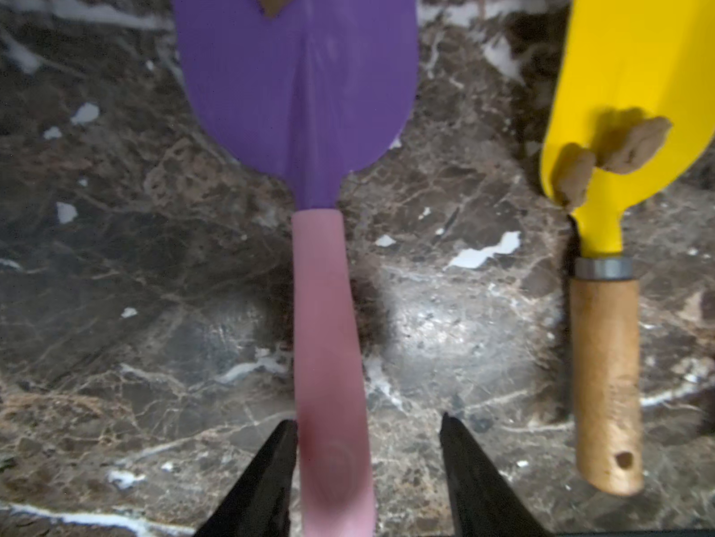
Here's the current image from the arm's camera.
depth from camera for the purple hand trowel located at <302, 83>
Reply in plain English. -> The camera depth at the purple hand trowel located at <302, 83> is 9.7 cm.
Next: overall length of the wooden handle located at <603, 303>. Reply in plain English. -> In the real world, the longest dimension of the wooden handle located at <603, 303> is about 7.9 cm.
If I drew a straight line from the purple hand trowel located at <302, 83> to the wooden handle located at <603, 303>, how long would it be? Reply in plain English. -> The vector from the purple hand trowel located at <302, 83> to the wooden handle located at <603, 303> has a length of 13.2 cm.
